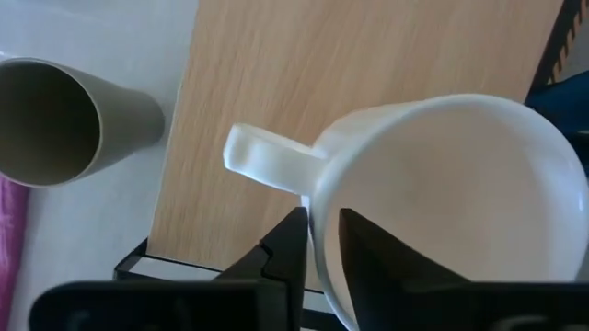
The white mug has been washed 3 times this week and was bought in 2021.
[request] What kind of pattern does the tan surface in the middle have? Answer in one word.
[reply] Woodgrain
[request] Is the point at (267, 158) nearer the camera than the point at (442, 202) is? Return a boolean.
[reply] true
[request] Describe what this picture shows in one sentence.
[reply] A black gripper is at a white mug with a handle, above a wood-look surface, with a grey cup off to the left.
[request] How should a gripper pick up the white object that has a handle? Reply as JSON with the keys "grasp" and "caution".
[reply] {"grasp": "close the jaws gently on the handle or the rim", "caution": "keep it upright and avoid squeezing hard or knocking it"}
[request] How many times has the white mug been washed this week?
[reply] 3 times
